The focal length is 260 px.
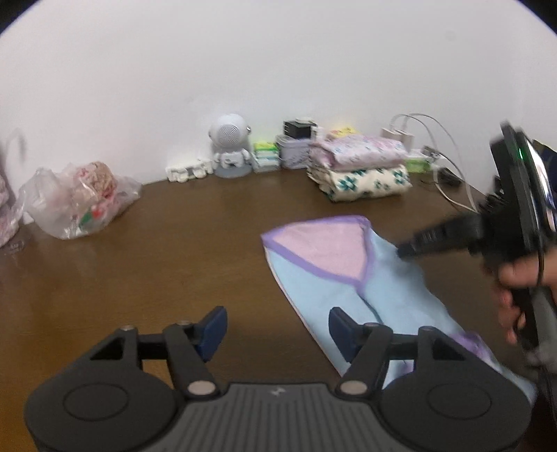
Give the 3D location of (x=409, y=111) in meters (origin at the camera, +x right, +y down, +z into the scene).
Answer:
(0.366, -0.393, 0.581)

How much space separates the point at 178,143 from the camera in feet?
1.68

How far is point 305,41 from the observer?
0.43 m

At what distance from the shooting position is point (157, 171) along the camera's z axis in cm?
53.3

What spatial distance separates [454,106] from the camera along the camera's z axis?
0.58 meters

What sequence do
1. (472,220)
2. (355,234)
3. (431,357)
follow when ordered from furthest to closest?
(355,234)
(472,220)
(431,357)

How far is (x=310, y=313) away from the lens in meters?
0.25

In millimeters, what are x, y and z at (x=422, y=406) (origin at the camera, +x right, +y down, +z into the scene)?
(35, 37, 47)

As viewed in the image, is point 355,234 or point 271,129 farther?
point 271,129

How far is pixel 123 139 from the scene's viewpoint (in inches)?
18.26

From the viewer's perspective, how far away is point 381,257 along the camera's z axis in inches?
12.23

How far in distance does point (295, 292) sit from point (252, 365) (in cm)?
9.4

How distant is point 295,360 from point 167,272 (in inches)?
7.61

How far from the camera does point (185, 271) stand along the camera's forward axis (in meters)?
0.31

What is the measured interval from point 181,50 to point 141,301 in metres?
0.49

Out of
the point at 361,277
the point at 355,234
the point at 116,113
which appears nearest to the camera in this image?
the point at 361,277

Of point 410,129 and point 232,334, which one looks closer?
point 232,334

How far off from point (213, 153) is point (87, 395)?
57.3 centimetres

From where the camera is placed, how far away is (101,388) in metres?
0.05

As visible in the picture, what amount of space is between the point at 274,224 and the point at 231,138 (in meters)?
0.23

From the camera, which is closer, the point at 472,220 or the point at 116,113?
the point at 472,220

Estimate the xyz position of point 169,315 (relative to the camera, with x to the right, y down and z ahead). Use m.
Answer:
(-0.117, 0.068, 0.255)

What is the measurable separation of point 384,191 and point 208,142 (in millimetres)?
387
